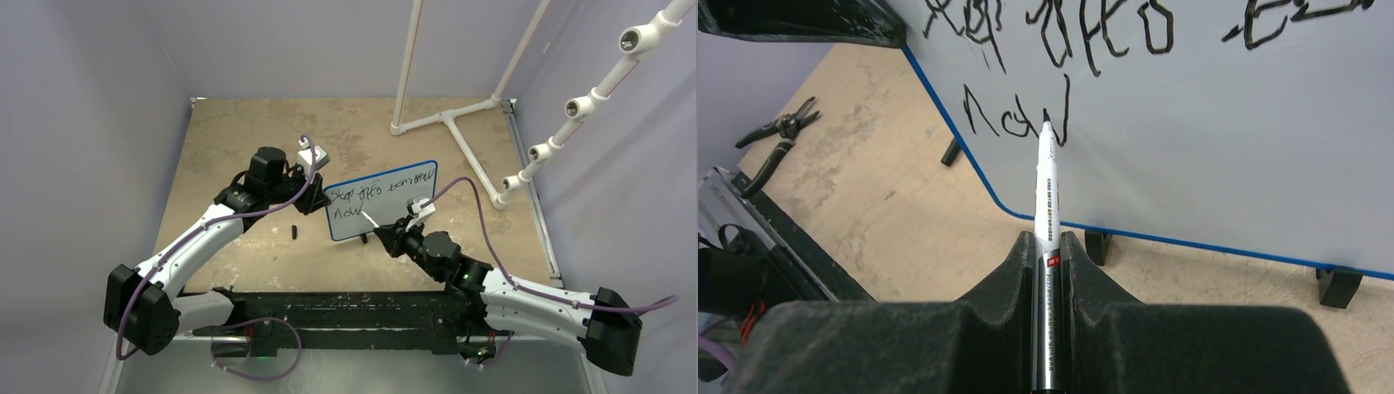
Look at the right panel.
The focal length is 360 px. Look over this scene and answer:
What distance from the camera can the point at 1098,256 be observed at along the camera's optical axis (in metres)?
0.267

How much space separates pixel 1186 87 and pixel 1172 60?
0.046 feet

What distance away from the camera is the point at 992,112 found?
21.3cm

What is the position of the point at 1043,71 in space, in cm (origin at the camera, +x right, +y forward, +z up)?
(-0.5, 17.6, 6.4)

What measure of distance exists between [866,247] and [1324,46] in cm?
40.6

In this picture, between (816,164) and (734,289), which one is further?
(816,164)

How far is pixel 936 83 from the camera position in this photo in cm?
21.2

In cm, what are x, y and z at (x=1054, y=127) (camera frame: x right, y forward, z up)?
(0.1, 20.3, 4.2)

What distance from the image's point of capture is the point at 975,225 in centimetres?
33.9

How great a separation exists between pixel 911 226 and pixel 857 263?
74mm

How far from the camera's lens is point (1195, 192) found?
0.659ft

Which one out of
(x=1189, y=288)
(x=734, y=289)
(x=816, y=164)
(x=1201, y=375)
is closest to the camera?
(x=1201, y=375)

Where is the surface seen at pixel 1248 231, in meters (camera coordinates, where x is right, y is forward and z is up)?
(0.116, 0.210, -0.018)

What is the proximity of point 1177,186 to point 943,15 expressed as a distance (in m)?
0.152

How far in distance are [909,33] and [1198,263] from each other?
23.4 cm

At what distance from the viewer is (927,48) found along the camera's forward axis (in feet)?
0.633

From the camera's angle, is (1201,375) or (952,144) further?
(952,144)

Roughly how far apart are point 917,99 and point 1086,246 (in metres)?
0.314

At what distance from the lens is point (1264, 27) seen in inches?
4.87

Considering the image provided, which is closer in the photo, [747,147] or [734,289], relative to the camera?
[734,289]

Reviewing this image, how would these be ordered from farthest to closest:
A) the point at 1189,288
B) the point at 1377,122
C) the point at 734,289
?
the point at 734,289 → the point at 1189,288 → the point at 1377,122

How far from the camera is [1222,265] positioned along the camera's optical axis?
0.248 meters

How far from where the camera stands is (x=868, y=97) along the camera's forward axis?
1.617 feet
